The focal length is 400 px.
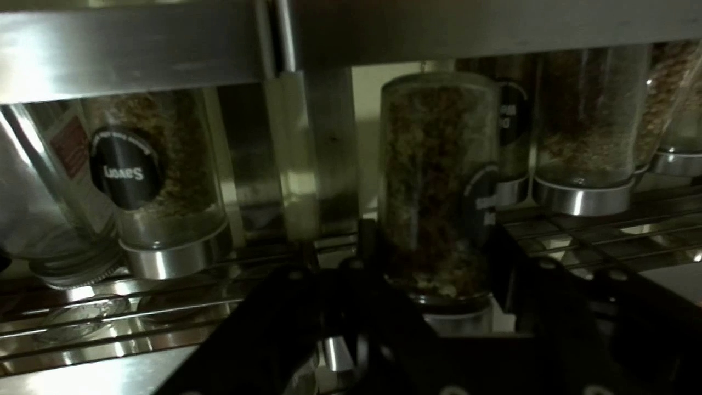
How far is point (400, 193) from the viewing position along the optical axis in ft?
0.48

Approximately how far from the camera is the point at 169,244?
0.536ft

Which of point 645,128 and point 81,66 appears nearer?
point 81,66

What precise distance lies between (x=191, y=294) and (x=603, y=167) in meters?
0.21

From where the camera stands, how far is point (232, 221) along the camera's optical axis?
243 mm

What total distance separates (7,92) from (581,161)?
22.2cm

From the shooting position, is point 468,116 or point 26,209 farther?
point 26,209

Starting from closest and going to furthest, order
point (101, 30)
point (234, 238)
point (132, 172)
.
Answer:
1. point (101, 30)
2. point (132, 172)
3. point (234, 238)

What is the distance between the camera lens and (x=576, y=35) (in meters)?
0.15

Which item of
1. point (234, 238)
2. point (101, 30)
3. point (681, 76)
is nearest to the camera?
point (101, 30)

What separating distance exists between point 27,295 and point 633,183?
0.32 metres

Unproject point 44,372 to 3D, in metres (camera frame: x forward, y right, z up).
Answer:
(0.158, -0.122, -0.068)

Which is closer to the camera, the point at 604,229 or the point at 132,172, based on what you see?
the point at 132,172

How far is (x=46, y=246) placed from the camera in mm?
183

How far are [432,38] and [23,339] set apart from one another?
0.22 m

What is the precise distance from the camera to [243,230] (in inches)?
9.68

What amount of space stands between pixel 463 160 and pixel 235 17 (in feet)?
0.29

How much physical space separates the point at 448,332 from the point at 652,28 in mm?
138

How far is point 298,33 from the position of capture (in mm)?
133

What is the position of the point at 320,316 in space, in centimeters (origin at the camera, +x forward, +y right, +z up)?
(11.7, -1.0, -3.4)

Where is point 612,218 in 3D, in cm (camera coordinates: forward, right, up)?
(26.3, 16.9, -1.2)

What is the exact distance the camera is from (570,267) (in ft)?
0.69

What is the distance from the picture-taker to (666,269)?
20.1 centimetres
